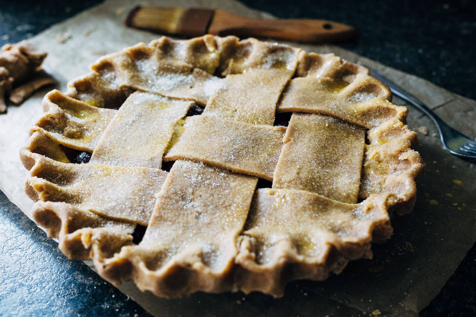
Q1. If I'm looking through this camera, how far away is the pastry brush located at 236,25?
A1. Around 55.3 cm.

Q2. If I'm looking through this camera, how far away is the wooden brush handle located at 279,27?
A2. Around 55.7 cm.

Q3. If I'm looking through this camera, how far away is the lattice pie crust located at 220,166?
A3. Around 38.8 cm.

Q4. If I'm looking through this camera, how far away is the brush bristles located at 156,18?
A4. Around 56.9 cm.

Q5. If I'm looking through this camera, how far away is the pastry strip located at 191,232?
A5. Around 36.1 cm.

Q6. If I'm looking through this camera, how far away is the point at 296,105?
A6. Around 42.3 cm.

